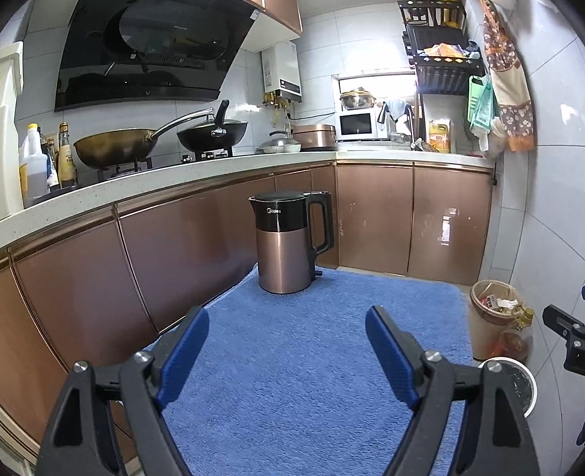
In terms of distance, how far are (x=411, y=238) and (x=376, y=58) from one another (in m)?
1.40

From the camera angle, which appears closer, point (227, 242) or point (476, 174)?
point (227, 242)

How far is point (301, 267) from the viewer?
0.59 meters

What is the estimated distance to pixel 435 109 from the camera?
4.206 feet

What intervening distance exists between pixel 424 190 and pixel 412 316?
0.88 metres

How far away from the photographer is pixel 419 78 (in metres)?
1.04

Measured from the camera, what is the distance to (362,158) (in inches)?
47.71

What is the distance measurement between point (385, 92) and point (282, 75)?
2.637 feet

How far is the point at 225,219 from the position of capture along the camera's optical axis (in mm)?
656

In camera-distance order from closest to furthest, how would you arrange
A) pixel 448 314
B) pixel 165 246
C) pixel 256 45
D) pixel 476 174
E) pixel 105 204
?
pixel 105 204 → pixel 448 314 → pixel 165 246 → pixel 476 174 → pixel 256 45

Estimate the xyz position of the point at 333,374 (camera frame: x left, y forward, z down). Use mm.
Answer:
(-67, 334, 220)

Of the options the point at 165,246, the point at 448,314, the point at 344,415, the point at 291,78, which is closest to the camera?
the point at 344,415

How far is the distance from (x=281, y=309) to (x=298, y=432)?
11.80 inches

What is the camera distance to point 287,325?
46.7 centimetres

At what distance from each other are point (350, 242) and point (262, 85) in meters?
1.28

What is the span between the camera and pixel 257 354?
391 millimetres

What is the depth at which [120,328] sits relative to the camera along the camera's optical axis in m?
0.39

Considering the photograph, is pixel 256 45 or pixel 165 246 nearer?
pixel 165 246

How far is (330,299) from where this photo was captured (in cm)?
54.5

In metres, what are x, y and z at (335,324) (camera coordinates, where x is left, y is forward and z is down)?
(-0.089, 0.457, 0.175)

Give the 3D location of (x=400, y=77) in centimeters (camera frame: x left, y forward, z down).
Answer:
(-84.4, 140.1, -125.0)

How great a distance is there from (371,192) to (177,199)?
40.77 inches

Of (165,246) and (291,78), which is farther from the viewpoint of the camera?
(291,78)
